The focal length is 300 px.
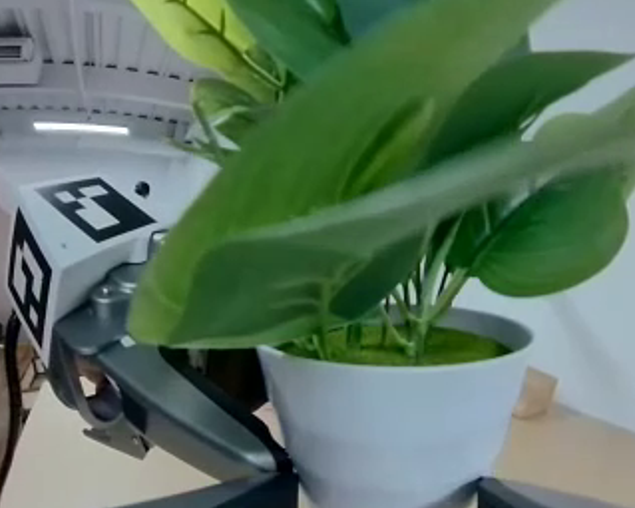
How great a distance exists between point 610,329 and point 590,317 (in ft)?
0.171

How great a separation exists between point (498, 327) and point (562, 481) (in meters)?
0.440

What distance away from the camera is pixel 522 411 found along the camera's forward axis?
438 millimetres

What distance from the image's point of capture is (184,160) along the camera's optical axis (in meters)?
4.714

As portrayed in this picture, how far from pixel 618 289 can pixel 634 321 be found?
7.7 centimetres

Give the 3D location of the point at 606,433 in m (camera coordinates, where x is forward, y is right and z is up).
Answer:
(0.348, 0.567, -0.327)

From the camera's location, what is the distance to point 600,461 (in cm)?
27.7

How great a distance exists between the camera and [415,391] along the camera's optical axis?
57mm

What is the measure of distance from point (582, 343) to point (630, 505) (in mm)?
376

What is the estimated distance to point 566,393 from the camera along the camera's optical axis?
0.479 meters

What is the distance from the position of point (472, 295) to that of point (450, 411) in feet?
2.609

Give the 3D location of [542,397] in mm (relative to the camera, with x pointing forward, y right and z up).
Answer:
(441, 444, -268)

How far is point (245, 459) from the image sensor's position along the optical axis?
0.083 m

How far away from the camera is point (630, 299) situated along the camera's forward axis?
411 millimetres

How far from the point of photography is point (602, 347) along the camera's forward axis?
0.439 meters

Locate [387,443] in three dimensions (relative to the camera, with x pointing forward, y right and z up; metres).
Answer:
(0.059, 0.015, -0.044)

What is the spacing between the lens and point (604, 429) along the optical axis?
0.361m
